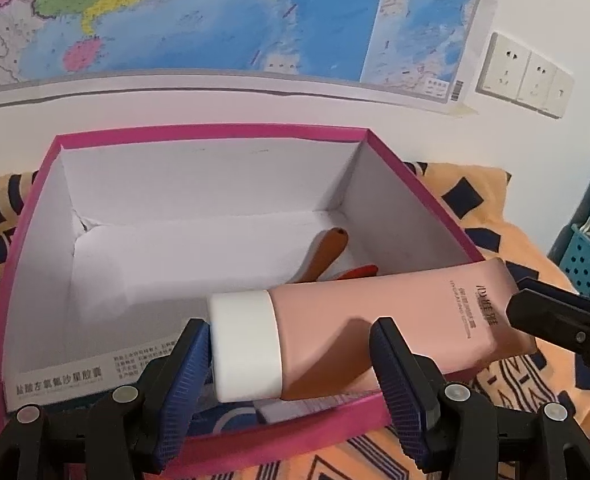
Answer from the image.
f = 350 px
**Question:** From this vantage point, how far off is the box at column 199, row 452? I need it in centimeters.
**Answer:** 12.1 cm

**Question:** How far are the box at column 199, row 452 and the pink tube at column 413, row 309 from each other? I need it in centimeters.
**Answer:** 10.7 cm

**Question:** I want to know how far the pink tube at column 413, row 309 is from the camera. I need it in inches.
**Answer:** 5.5 in

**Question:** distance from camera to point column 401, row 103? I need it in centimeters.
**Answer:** 37.2 cm

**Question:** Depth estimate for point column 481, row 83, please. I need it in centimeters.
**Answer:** 37.8 cm

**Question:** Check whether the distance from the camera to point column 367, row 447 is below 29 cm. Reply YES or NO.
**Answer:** YES

